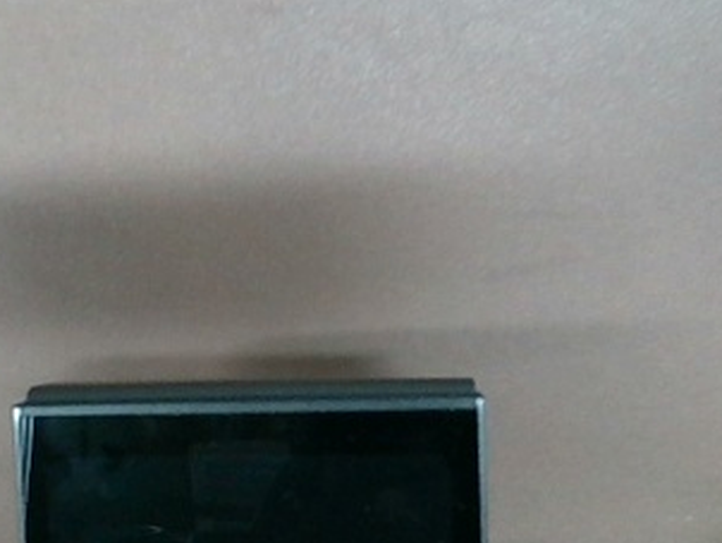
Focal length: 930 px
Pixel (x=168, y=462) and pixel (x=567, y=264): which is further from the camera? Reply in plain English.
Between pixel (x=168, y=462) and pixel (x=567, y=264), the object deeper in the scene is pixel (x=567, y=264).

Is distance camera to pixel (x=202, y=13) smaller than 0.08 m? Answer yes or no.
No.

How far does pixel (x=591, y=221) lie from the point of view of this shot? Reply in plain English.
Pixel (x=591, y=221) lies at roughly 0.178 m from the camera.

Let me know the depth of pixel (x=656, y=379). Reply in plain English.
The distance between the lens and pixel (x=656, y=379) is 0.184 m.

